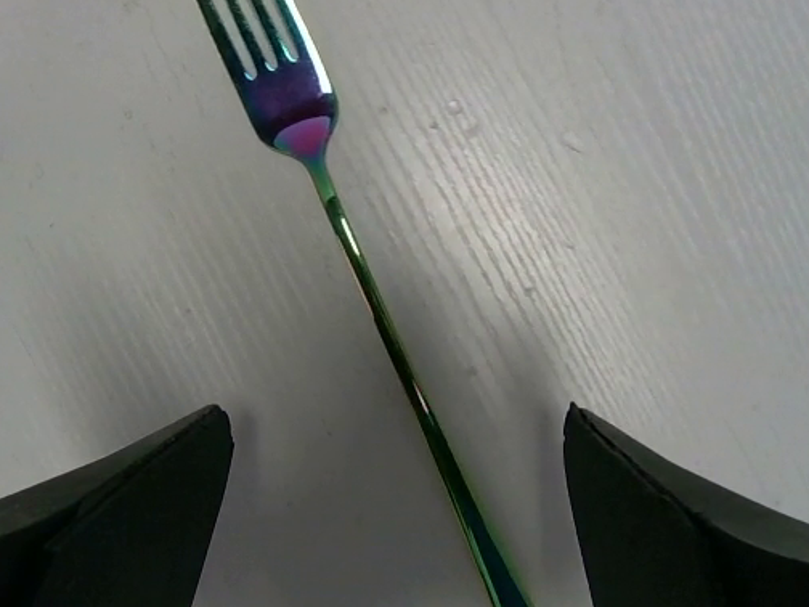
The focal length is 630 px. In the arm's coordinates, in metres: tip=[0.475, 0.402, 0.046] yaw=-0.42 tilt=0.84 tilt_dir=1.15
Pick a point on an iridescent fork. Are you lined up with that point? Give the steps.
Iridescent fork: pixel (281, 79)
Spot straight below the gripper: (398, 405)
Error right in the image ≈ -0.032 m
Error up in the image ≈ 0.086 m
Image right, in the arm's axes = (cos(yaw), sin(yaw)) = (cos(-0.42), sin(-0.42)) = (0.913, -0.408)
Image up, in the arm's axes = (-sin(yaw), cos(yaw)) = (0.408, 0.913)
Move = error right × image right + error up × image up = -0.032 × (0.913, -0.408) + 0.086 × (0.408, 0.913) = (0.006, 0.092) m
Target = tip + move = (0.475, 0.402) + (0.006, 0.092) = (0.481, 0.494) m
Length of the move = √(0.006² + 0.092²) = 0.092 m
Lined up (within 0.02 m)? 0.092 ≥ 0.02, so no
